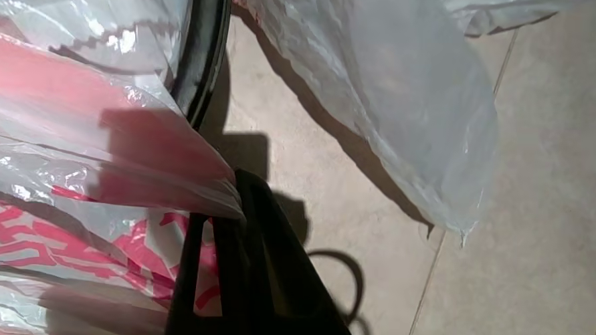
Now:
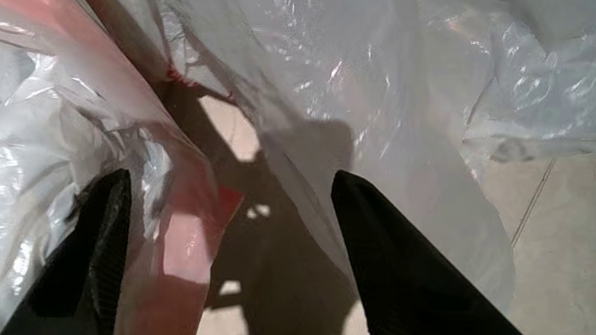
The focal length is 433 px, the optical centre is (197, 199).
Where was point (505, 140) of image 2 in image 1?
[476, 12]
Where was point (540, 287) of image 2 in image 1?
[515, 143]
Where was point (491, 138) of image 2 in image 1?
[465, 11]
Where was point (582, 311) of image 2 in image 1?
[551, 158]
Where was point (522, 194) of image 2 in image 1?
[493, 64]
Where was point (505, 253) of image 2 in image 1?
[490, 97]
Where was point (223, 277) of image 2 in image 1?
hidden
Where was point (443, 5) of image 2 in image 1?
out of view
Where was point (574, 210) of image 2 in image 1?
[537, 72]
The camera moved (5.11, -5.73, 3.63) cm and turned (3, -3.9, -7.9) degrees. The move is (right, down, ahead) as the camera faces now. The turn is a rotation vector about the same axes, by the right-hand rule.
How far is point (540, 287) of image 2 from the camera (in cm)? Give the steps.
In image 1: (515, 143)
Lens distortion: small
With the camera's turn undone = (515, 143) rotated by (-3, 3.9, 7.9) degrees = (565, 212)
Parallax in y = 212 - 287 = -75 px
Pixels from centre = 212 - 199 = 13 px
Depth = (focal length × move down - pixels from centre × move ahead) / parallax = (433 × (-5.73) - 13 × 3.63) / (-75) = (-2481.09 - 47.19) / (-75) = -2528.28 / (-75) = 33.7 cm
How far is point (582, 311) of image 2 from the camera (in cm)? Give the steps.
In image 1: (551, 158)
Lens distortion: too large to triangulate
Depth ≈ 32.5 cm
